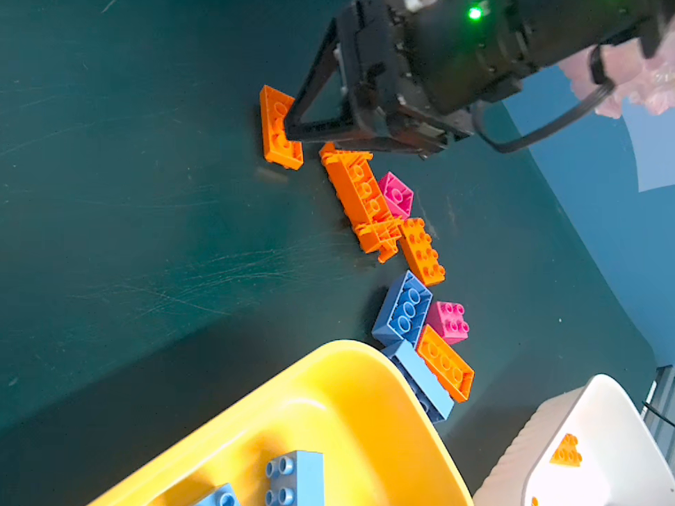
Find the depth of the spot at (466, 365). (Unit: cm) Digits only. 41.8
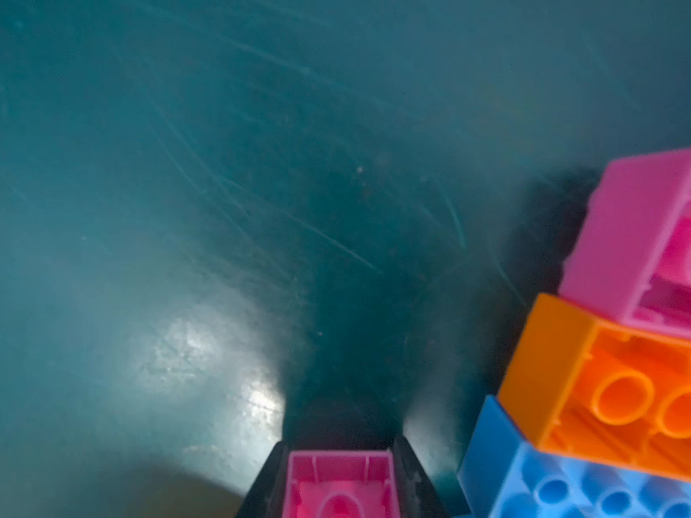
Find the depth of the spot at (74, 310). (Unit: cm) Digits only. 8.5
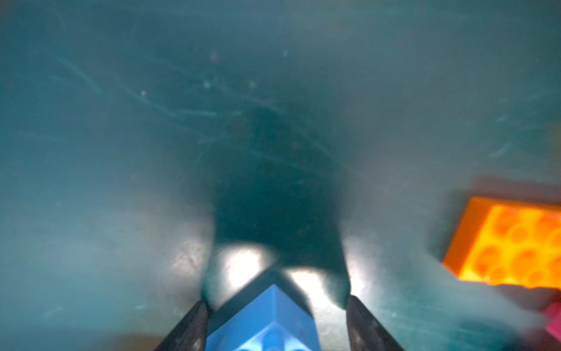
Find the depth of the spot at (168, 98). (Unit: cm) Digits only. 6.8
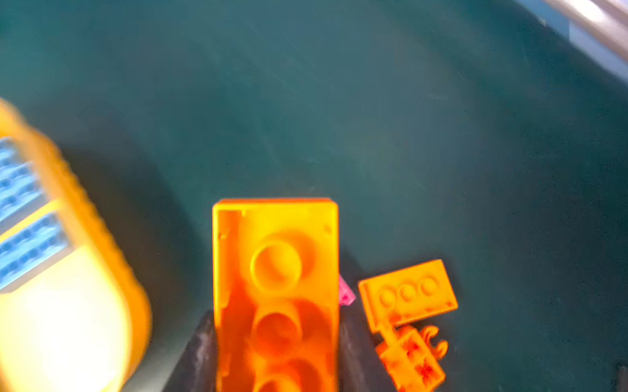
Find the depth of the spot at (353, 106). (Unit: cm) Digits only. 30.7
